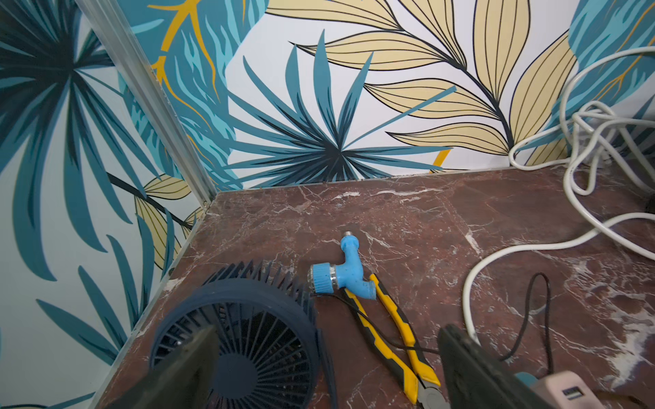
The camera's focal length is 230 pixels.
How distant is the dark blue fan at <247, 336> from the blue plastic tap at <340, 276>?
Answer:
14.3 cm
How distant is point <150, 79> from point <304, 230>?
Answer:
35.5 cm
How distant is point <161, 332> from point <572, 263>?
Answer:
46.0 cm
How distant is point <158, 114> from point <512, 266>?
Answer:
60.2 cm
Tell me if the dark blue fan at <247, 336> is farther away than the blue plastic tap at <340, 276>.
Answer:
no
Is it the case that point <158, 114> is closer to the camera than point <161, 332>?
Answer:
no
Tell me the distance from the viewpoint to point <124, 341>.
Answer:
34.1 cm
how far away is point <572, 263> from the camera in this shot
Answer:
29.7 cm
